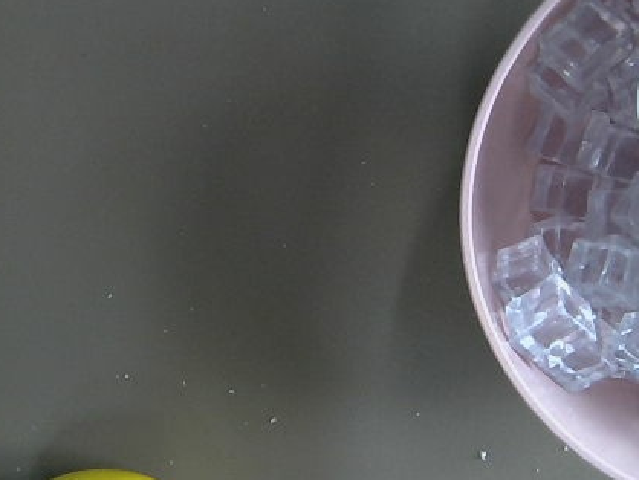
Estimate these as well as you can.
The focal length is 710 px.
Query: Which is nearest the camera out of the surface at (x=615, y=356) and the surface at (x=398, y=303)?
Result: The surface at (x=615, y=356).
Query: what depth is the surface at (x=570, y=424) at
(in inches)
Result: Roughly 9.8 inches.
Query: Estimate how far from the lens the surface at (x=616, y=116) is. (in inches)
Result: Roughly 10.7 inches.
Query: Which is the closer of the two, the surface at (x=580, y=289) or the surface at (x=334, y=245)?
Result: The surface at (x=580, y=289).
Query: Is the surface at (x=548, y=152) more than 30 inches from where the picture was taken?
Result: No.
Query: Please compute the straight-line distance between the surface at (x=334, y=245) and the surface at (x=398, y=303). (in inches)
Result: Roughly 1.6 inches.
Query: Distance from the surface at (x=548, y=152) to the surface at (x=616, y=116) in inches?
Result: Roughly 1.3 inches.
